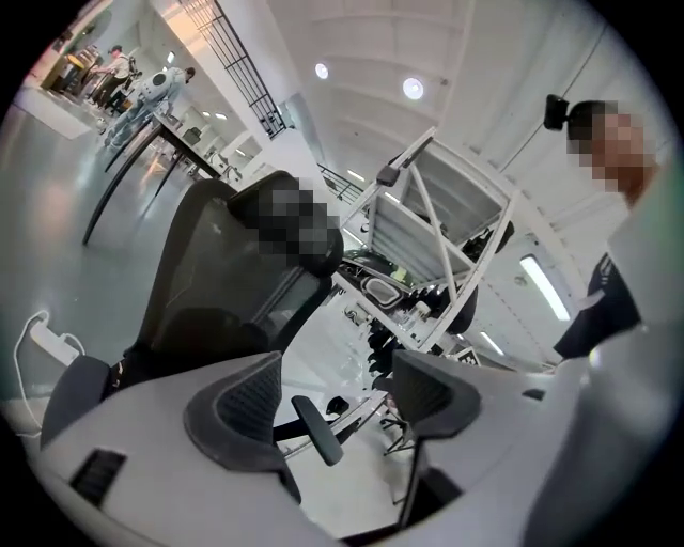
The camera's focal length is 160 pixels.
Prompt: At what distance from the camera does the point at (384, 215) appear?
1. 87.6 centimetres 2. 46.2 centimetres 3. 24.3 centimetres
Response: 1

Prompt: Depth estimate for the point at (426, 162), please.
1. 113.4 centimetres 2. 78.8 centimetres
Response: 2

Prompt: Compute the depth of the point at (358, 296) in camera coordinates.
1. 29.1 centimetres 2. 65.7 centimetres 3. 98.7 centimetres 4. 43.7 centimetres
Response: 2

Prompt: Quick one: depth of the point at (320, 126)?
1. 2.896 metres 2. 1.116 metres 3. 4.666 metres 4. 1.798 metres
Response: 3

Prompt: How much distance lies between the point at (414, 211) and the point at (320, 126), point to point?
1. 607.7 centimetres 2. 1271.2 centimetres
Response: 1

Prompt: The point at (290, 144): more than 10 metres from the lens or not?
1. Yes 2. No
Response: 2

